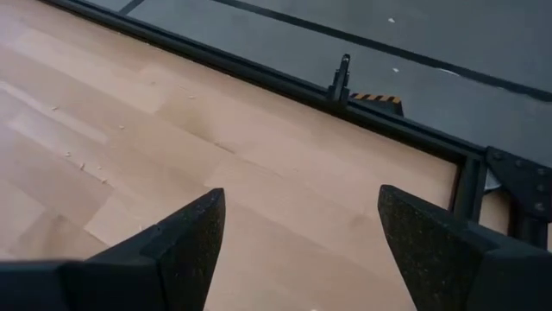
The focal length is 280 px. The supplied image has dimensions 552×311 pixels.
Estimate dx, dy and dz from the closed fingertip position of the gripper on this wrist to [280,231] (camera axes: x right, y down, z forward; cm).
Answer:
(-0.5, 5.5, 16.4)

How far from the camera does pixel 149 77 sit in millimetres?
381

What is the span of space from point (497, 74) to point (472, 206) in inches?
58.60

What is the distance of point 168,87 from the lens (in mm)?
371

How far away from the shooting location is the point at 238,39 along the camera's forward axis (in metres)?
1.507

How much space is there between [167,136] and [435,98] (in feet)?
4.289

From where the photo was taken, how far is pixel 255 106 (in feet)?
1.152

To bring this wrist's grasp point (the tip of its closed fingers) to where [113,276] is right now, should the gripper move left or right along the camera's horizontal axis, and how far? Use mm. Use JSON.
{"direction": "left", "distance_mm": 37}

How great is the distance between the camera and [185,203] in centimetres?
28.8

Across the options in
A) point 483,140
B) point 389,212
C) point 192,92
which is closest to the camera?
point 389,212

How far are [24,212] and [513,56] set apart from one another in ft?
6.358

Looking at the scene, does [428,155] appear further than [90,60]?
No

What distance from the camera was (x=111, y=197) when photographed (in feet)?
0.958

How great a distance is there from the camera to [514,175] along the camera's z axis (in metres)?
0.253

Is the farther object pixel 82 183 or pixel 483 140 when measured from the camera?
pixel 483 140

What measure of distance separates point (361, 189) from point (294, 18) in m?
1.545

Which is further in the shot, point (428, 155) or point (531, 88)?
point (531, 88)

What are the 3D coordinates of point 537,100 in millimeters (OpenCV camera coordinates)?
(1192, -246, 1265)

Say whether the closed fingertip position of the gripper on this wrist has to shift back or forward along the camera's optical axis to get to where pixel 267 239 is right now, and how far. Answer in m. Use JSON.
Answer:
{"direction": "forward", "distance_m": 0.160}

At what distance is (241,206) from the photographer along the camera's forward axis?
11.26 inches

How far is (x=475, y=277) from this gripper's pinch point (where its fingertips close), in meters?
0.059

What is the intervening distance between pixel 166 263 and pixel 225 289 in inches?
8.22

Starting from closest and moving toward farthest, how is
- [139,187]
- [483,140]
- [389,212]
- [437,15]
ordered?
[389,212] < [139,187] < [483,140] < [437,15]

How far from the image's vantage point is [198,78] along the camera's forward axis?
1.241 feet

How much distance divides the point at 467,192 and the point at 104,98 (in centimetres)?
42.7

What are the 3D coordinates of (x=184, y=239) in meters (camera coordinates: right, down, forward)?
(-0.023, 0.021, 0.071)

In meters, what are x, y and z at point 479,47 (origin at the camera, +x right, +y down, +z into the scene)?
(1.069, -0.563, 1.457)
